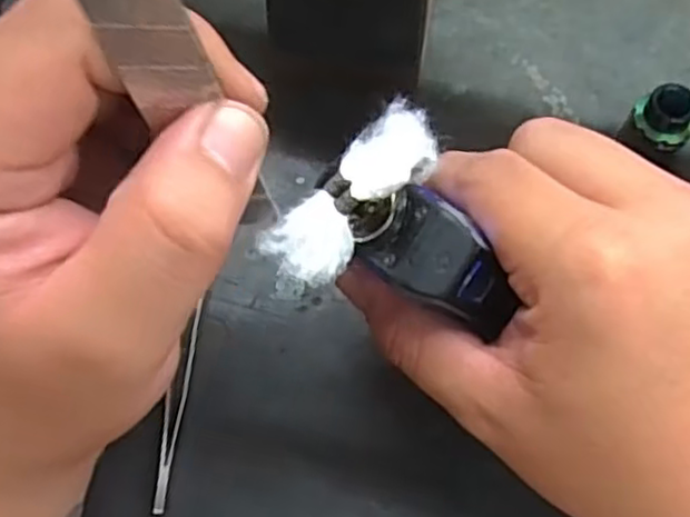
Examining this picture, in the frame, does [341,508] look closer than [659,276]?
No

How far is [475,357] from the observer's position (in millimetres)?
219

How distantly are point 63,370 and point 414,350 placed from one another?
104mm

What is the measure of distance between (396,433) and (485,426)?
6.3cm

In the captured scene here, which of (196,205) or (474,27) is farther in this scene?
(474,27)

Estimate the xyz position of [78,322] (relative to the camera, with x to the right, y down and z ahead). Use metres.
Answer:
(-0.054, 0.013, 0.157)

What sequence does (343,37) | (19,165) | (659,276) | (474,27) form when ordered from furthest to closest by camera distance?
(474,27) > (343,37) > (659,276) > (19,165)

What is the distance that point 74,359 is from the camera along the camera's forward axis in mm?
159

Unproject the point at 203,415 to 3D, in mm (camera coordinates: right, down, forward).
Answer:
(-51, 57, 281)

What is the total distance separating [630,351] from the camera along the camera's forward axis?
18.9cm

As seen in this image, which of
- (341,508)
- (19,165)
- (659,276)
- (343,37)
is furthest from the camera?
(343,37)

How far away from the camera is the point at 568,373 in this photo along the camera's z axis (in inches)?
7.72

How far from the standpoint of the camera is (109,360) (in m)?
0.16

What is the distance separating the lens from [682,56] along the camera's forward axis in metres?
0.33

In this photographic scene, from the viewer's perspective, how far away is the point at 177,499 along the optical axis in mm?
272

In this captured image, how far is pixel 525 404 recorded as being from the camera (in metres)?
0.21

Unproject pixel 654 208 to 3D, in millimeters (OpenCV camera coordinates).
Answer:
(79, -13, 196)

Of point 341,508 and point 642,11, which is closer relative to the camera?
point 341,508

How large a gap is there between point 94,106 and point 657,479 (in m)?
0.17

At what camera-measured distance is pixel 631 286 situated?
7.34 inches

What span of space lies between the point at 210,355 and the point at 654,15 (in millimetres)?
237

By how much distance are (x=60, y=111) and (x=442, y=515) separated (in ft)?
0.61

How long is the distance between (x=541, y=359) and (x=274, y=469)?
11.8 cm
